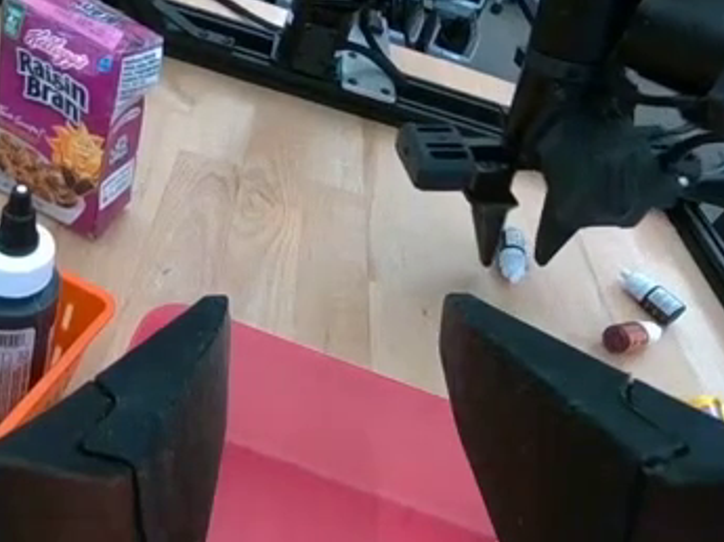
To get rid of the dark bottle at (x=9, y=278) with a single half-width crop, which side should I cut away, right or left?

Left

When the pink-purple Raisin Bran carton at (x=80, y=55) is dragged toward the photo's centre, which side of it leads, right or left?

Right

Want the black nozzle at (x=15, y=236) closer to the image centre? Push it from which side, right or left?

Left

To put the dark bottle at (x=9, y=278) at the image centre by sliding the object itself, should it move right or left?

Right

